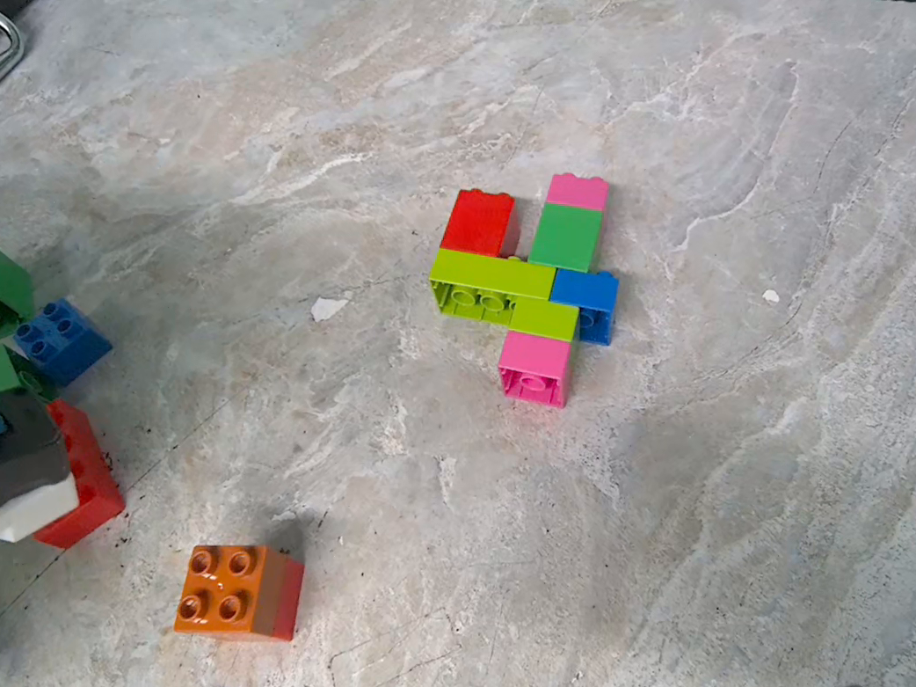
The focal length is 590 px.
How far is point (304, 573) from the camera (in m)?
0.276
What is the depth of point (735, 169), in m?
0.373
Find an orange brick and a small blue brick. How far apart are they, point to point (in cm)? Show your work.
Orange brick: at (235, 579), depth ≈ 23.8 cm
Small blue brick: at (59, 340), depth ≈ 32.1 cm
Offset in the image plane ≈ 16.6 cm
Depth offset = 32.1 - 23.8 = 8.3 cm
Straight-line distance = √(offset in the image plane² + depth offset²) = √(16.6² + 8.3²) = 18.6 cm
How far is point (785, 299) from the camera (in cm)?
33.0
